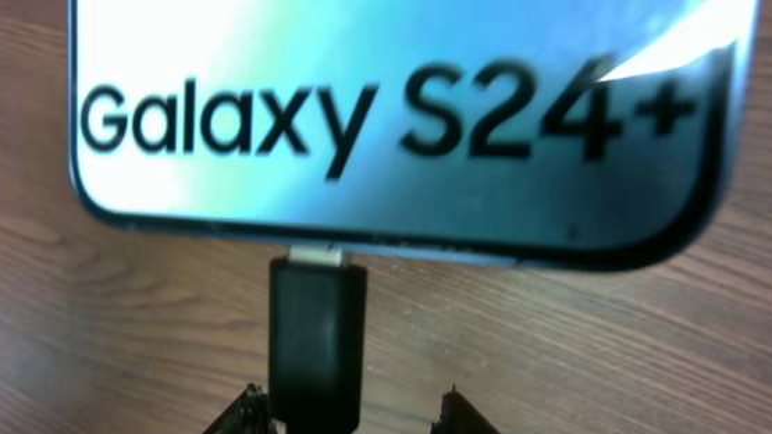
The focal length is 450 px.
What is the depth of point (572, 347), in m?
0.258
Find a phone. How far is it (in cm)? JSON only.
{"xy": [476, 131], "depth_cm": 3.9}
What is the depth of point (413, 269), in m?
0.286
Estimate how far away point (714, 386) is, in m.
0.239
